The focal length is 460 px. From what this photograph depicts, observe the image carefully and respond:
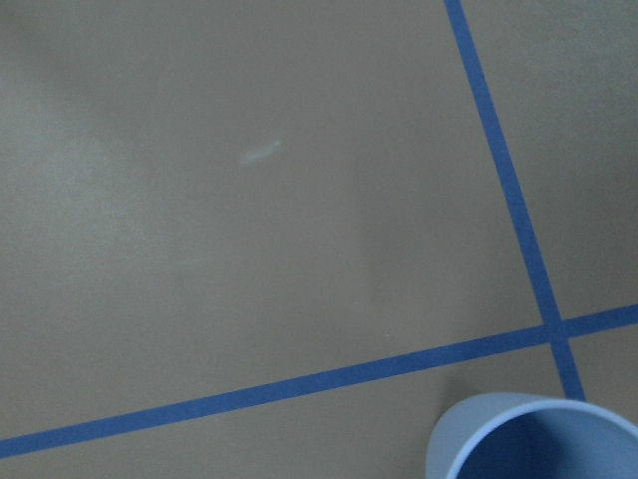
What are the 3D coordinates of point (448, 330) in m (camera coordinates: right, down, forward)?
(0.072, 0.050, 0.261)

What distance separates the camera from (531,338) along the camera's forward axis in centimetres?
25.6

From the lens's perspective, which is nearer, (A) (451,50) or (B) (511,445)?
(B) (511,445)

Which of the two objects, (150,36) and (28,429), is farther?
(150,36)

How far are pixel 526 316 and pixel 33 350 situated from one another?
290 millimetres

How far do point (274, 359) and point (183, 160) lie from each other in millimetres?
137

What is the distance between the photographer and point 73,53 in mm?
317

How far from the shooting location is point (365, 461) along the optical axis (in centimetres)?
25.2

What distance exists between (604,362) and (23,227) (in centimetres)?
35.5

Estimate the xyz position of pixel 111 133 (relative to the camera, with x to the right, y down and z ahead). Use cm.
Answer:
(-13.6, -7.1, 30.4)

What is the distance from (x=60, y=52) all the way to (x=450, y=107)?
0.266 metres

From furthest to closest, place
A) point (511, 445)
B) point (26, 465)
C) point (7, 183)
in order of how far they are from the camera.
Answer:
point (7, 183) > point (26, 465) > point (511, 445)

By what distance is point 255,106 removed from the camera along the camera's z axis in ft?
0.980

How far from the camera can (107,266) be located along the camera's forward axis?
0.939ft

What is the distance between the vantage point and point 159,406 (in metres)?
0.267

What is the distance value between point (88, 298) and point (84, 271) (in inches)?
0.68

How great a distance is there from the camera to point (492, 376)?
0.835ft

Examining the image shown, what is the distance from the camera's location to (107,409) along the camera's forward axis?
0.883 ft

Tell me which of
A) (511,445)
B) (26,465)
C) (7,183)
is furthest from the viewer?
(7,183)

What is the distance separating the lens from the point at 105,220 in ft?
0.959

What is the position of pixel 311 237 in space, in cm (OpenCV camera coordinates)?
(-0.5, -0.3, 27.9)

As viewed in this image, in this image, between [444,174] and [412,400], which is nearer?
[412,400]

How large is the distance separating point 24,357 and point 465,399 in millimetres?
259
